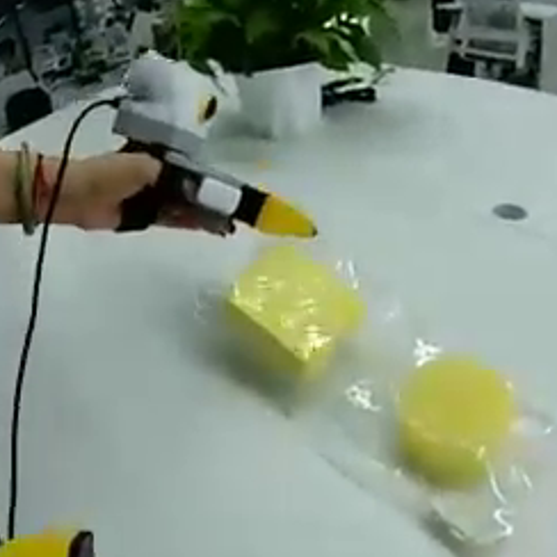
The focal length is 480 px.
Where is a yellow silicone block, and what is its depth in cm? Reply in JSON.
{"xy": [455, 402], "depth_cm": 29.9}
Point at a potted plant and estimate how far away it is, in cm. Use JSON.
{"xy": [277, 23], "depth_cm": 62.8}
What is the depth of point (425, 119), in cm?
81.4
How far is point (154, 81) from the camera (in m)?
0.320
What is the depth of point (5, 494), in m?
0.312
